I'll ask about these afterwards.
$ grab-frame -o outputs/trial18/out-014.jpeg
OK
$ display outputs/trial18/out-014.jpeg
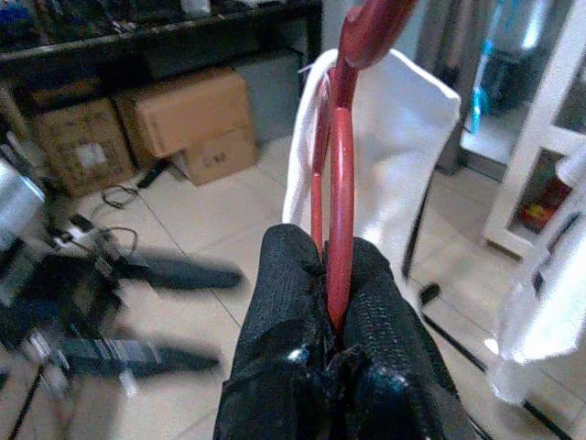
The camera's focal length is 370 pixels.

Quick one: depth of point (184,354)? 17.9 centimeters
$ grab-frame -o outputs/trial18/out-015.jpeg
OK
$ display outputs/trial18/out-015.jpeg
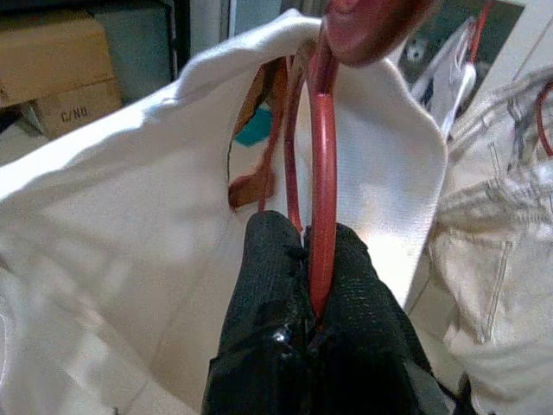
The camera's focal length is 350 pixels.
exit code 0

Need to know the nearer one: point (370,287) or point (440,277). point (370,287)
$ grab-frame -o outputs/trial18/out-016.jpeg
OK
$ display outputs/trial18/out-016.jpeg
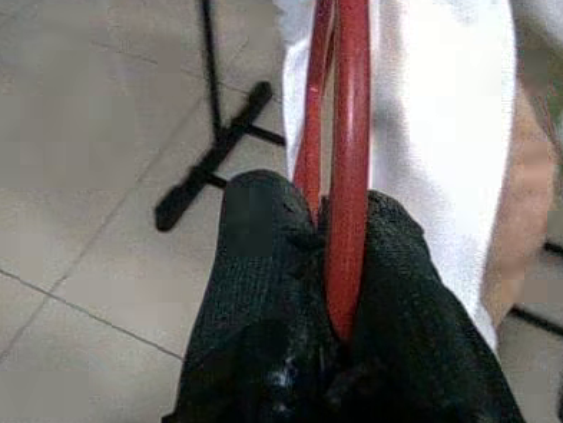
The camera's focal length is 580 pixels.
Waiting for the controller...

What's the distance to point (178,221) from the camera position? 100.2 centimeters
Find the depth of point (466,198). 12.7 centimeters
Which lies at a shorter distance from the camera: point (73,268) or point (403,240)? point (403,240)
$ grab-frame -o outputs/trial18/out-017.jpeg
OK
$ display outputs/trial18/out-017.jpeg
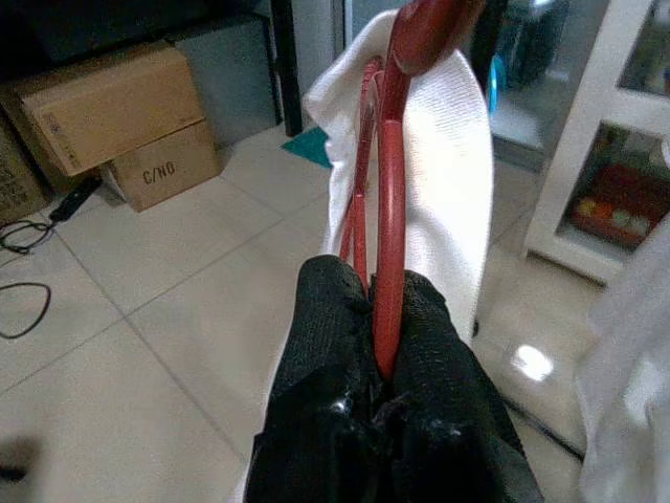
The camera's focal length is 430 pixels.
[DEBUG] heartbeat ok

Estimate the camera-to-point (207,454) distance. 82.8 centimeters
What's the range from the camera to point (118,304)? 112.0 centimeters
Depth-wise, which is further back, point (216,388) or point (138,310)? point (138,310)
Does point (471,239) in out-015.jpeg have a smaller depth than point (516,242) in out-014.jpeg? yes
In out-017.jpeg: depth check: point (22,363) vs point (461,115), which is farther point (22,363)
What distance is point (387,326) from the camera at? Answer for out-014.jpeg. 6.1 centimeters
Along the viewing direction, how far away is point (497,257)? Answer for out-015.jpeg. 44.9 centimeters
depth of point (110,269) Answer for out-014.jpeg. 23.6 centimeters
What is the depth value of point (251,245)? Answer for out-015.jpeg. 7.5 centimeters
